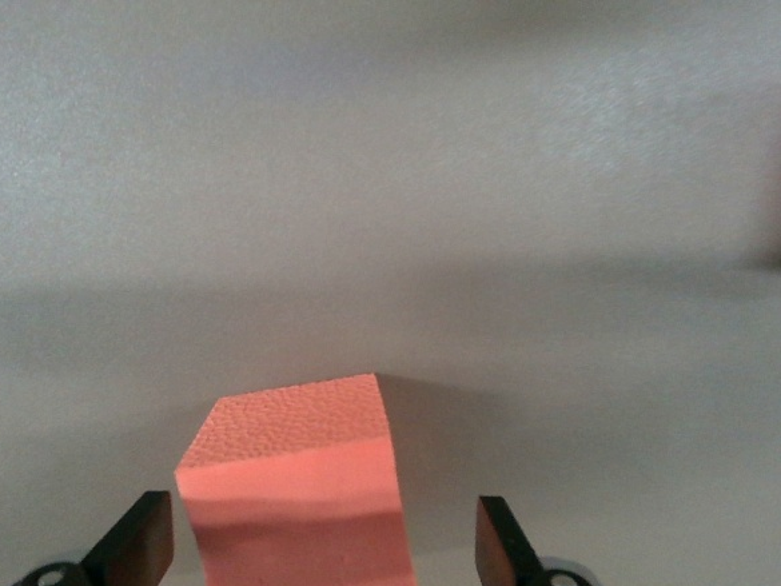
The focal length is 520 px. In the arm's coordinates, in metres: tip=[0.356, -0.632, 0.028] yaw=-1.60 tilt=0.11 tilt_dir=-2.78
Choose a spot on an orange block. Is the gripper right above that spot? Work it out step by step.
Orange block: pixel (302, 513)
Where the gripper would land: (325, 521)
Offset right in the picture ≈ -0.006 m
Offset up in the picture ≈ 0.018 m
Picture right, in the arm's axes = (cos(yaw), sin(yaw)) = (cos(-1.60), sin(-1.60)) = (-0.029, -1.000)
Picture up, in the arm's axes = (-sin(yaw), cos(yaw)) = (1.000, -0.029)
Move = offset right × picture right + offset up × picture up = -0.006 × (-0.029, -1.000) + 0.018 × (1.000, -0.029) = (0.018, 0.005) m
New position = tip + move = (0.356, -0.632) + (0.018, 0.005) = (0.374, -0.627) m
Distance to move = √(0.018² + 0.005²) = 0.019 m
Lined up (within 0.02 m)? 0.019 < 0.02, so yes
